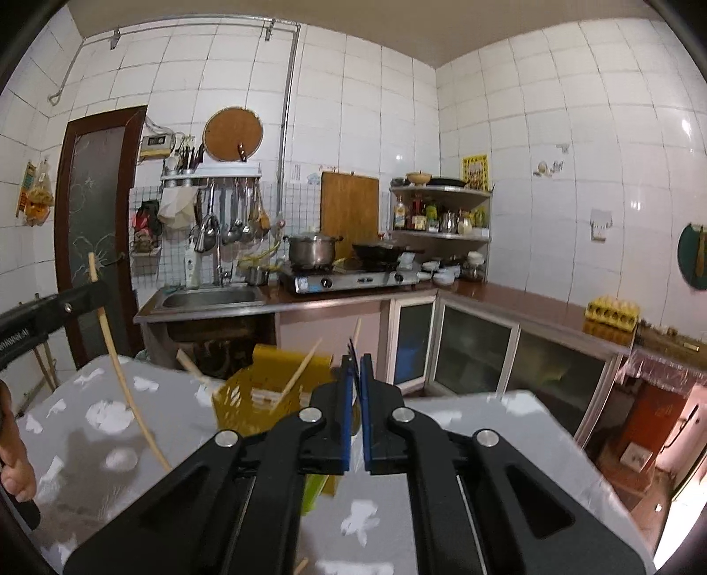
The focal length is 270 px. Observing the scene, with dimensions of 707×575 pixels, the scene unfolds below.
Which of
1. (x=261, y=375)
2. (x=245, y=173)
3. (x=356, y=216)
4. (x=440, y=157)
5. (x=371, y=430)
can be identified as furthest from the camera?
(x=440, y=157)

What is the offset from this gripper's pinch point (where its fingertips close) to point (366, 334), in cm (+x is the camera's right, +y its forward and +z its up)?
(6.0, 130.8, -19.8)

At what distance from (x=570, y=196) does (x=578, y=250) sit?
13.16 inches

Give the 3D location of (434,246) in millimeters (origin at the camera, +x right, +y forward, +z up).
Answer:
(654, 2145, 361)

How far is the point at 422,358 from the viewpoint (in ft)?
5.32

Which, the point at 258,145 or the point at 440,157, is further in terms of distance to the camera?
the point at 440,157

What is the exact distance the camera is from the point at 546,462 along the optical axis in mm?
285

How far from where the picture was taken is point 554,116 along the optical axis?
1.12m

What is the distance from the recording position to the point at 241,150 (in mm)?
1369

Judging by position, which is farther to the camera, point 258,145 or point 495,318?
point 258,145

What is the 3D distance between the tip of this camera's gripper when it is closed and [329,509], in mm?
265

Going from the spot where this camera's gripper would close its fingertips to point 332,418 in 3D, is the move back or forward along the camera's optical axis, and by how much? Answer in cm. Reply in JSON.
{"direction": "back", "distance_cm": 5.4}

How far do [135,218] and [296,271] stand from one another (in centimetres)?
102.0

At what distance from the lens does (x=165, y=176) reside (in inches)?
44.38

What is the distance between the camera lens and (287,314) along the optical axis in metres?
1.17

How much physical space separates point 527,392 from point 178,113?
2.05 metres

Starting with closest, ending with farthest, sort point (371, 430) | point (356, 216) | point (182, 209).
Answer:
point (371, 430) < point (182, 209) < point (356, 216)

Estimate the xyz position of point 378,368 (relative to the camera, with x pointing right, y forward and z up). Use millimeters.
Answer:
(140, 1524, -451)

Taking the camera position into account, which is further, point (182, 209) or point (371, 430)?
point (182, 209)

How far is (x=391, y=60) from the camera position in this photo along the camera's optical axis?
66.63 inches

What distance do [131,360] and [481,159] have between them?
90.74 inches

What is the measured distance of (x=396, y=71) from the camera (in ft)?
5.71

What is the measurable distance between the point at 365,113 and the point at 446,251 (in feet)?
4.11

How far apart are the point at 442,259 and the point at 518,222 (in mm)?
695

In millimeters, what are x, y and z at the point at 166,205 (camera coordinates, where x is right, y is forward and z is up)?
(-975, 1114, 442)

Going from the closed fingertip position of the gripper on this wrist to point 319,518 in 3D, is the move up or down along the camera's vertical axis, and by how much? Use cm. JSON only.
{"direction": "down", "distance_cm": 23.5}

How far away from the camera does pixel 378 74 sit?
167.4cm
